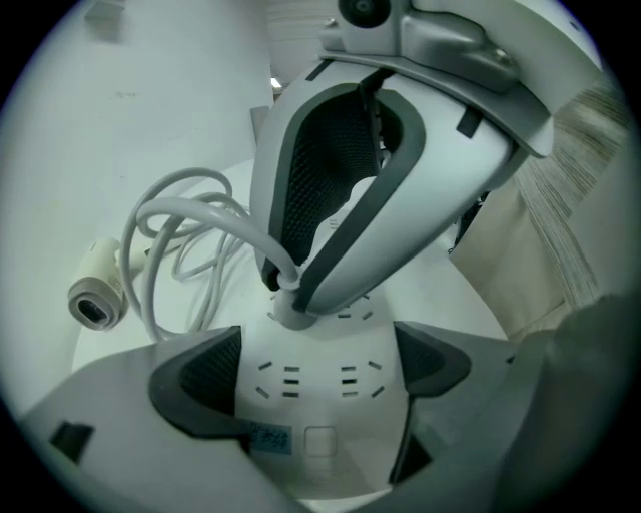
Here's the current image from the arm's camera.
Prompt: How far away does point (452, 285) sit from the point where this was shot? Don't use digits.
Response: five inches

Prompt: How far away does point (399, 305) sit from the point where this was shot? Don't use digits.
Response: four inches

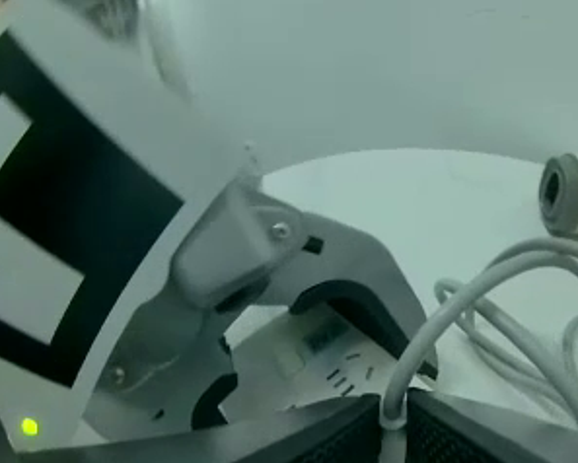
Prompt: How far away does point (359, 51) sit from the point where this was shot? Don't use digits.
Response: twenty-one inches

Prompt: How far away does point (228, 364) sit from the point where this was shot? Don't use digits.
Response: four inches

